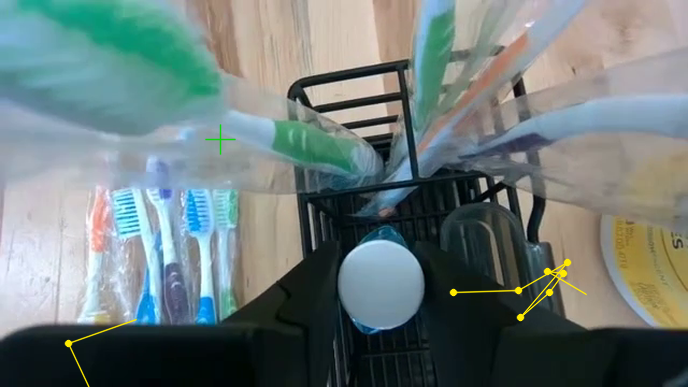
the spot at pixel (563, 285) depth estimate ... 7.5 inches
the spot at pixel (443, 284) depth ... 3.1 inches
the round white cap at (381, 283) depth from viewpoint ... 3.4 inches
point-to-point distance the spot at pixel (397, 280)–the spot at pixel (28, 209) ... 10.7 inches
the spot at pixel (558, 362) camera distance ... 1.7 inches
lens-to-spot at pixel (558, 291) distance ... 4.1 inches
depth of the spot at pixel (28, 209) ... 9.2 inches
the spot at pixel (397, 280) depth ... 3.4 inches
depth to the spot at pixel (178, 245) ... 7.9 inches
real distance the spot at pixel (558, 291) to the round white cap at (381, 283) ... 2.3 inches
